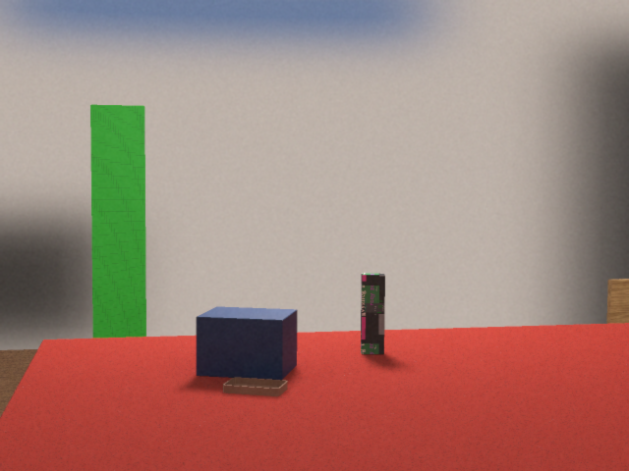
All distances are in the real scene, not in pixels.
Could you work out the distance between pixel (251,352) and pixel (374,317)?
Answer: About 23.8 cm.
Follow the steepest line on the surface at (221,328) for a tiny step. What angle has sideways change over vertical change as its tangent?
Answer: About 0 deg.
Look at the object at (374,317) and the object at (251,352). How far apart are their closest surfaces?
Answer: About 12.3 cm.
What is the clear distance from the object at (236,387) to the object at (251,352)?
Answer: About 3.6 cm.
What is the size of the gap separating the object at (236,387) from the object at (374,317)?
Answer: About 23.6 cm.
